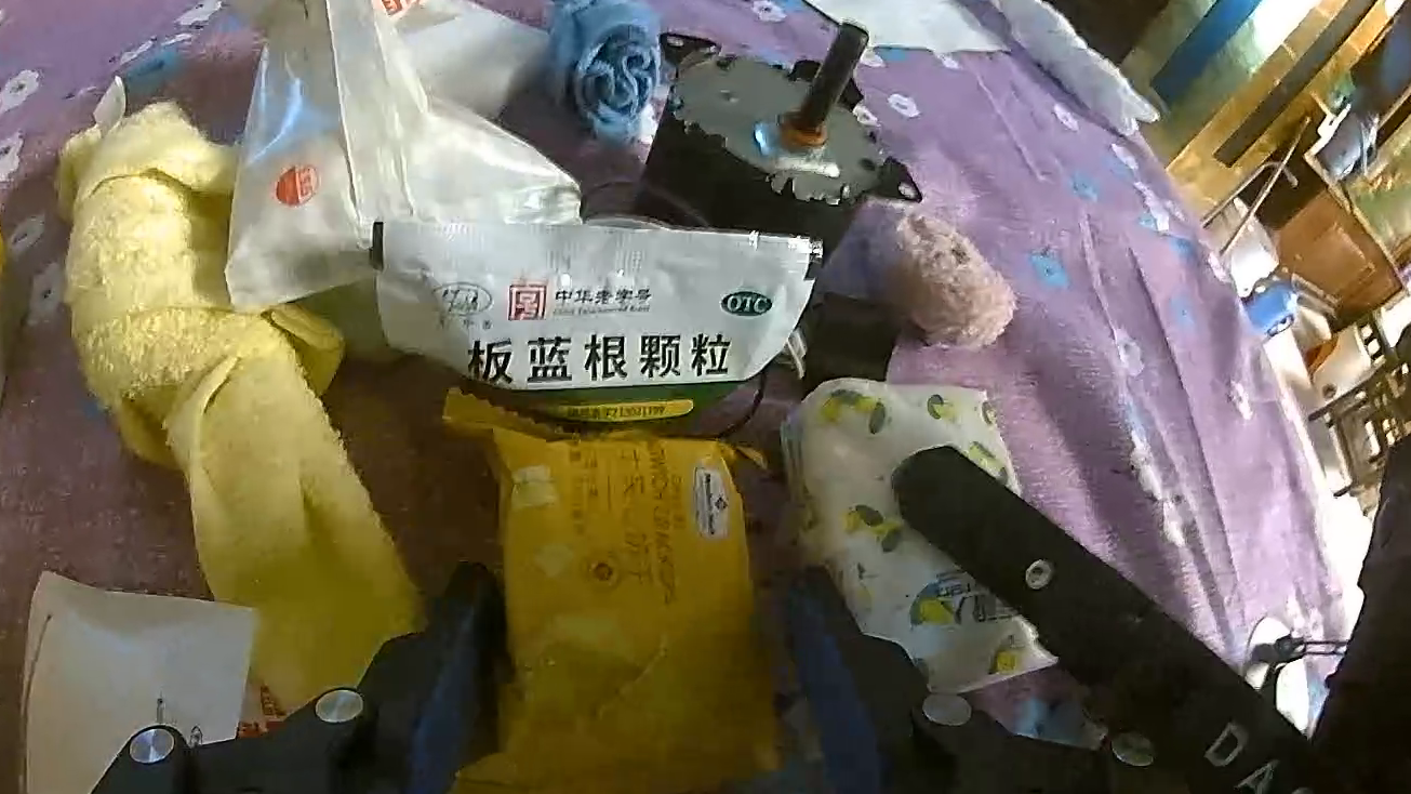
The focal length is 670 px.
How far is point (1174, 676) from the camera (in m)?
0.06
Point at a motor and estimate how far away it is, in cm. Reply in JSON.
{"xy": [745, 171], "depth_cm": 13.5}
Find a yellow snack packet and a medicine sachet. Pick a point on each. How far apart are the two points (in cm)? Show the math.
Yellow snack packet: at (628, 633), depth ≈ 10.6 cm
Medicine sachet: at (596, 314), depth ≈ 11.7 cm
Difference in the image plane ≈ 5.4 cm
Depth difference = 11.7 − 10.6 = 1.1 cm
Straight-line distance = √(difference in the image plane² + depth difference²) = √(5.4² + 1.1²) = 5.5 cm
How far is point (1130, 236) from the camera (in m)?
0.28
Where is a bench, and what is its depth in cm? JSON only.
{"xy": [1060, 192], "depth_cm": 27.5}
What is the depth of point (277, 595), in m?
0.10
